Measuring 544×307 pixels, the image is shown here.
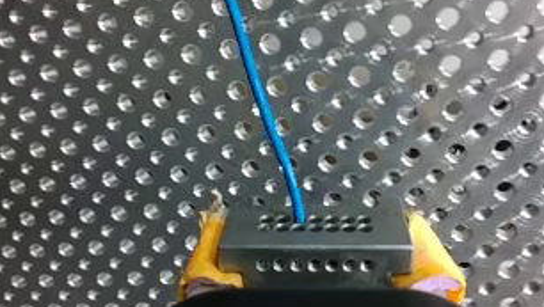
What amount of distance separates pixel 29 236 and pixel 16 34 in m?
0.116

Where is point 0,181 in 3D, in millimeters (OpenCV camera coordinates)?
(-154, 16, 316)

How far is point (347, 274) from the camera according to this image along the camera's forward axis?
114 millimetres

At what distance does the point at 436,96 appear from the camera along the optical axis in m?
0.236

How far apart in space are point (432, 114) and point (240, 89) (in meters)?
0.092

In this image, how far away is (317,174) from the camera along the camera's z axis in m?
0.262

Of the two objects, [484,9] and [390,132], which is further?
[390,132]

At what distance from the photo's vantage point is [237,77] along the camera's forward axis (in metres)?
0.259

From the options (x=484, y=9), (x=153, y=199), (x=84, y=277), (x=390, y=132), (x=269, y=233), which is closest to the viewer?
(x=269, y=233)

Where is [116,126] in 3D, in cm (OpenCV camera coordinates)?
(-8.1, -1.4, 28.8)

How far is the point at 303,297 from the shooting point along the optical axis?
3.31 inches

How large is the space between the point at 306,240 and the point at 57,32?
21.5 centimetres

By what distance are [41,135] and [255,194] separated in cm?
12.2

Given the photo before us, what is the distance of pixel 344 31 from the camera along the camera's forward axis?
239 millimetres

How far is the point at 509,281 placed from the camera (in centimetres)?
25.1

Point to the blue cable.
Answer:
(255, 82)

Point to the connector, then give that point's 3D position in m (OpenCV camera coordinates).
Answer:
[319,240], at (0.010, 0.019, 0.114)

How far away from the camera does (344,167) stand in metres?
0.257

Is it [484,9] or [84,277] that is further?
[84,277]
